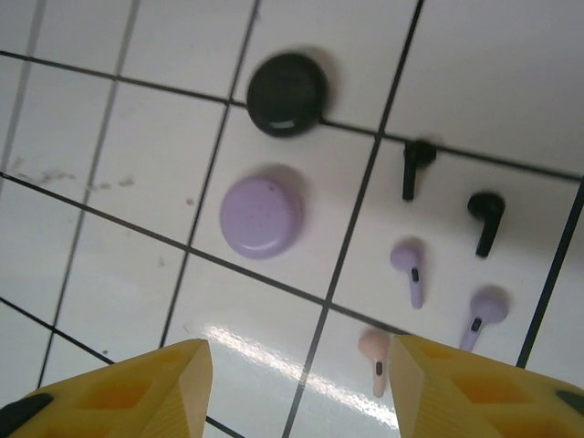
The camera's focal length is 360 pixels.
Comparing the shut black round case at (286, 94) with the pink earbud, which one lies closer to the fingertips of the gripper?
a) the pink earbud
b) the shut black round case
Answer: a)
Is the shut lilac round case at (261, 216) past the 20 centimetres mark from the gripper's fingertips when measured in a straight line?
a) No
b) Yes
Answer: a)
